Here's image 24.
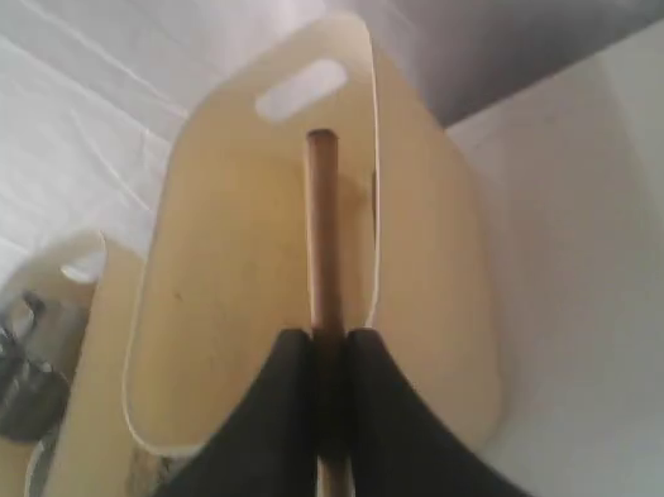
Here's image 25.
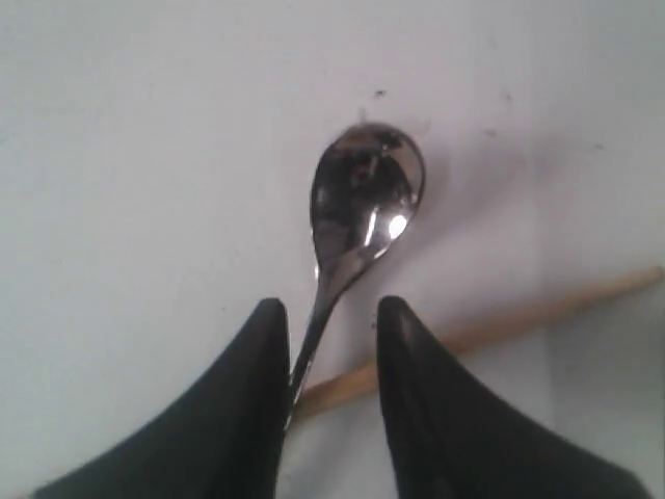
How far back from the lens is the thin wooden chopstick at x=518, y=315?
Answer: ~15.1 cm.
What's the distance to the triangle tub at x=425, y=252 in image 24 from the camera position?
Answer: ~32.1 cm.
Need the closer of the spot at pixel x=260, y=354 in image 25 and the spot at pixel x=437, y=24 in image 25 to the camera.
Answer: The spot at pixel x=260, y=354 in image 25.
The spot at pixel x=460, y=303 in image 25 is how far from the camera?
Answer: ~15.2 cm.
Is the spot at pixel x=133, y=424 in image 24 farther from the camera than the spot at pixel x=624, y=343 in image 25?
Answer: Yep.
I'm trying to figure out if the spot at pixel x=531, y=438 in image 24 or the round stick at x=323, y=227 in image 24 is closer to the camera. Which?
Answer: The round stick at x=323, y=227 in image 24.
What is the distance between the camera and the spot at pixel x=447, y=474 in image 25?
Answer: ~6.5 cm.
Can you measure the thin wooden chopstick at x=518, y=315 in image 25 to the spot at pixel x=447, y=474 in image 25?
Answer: ~9.6 cm.
